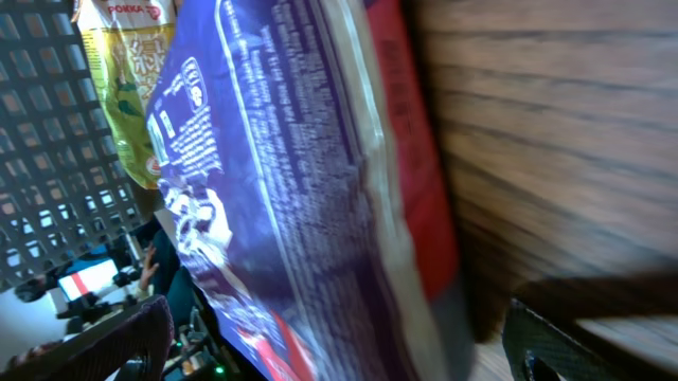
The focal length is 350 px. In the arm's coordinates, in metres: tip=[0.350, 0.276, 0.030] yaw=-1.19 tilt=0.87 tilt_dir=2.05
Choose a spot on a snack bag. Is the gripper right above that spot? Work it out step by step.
Snack bag: at (125, 26)
Spot straight below the gripper: (335, 315)
Error right in the image ≈ -0.213 m
Error up in the image ≈ 0.062 m
Image right, in the arm's axes = (cos(yaw), sin(yaw)) = (cos(-1.19), sin(-1.19)) = (0.372, -0.928)
Image up, in the arm's axes = (-sin(yaw), cos(yaw)) = (0.928, 0.372)
Move = error right × image right + error up × image up = -0.213 × (0.372, -0.928) + 0.062 × (0.928, 0.372) = (-0.022, 0.221) m
New position = tip + move = (0.350, 0.276) + (-0.022, 0.221) = (0.328, 0.497) m
Length of the move = √((-0.022)² + 0.221²) = 0.222 m
Lined up (within 0.02 m)? 0.222 ≥ 0.02, so no
